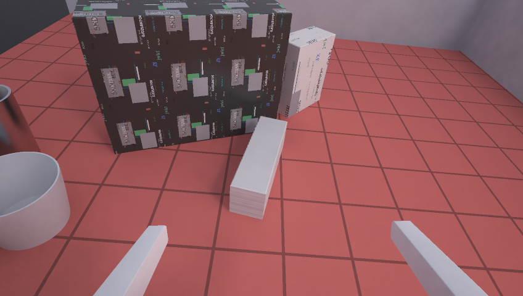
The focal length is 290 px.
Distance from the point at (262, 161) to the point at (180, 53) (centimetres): 11.9
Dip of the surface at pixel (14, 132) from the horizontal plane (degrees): 88
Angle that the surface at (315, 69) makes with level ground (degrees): 90
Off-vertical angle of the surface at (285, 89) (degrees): 0
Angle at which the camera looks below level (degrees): 41
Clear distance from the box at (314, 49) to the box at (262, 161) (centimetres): 5.6
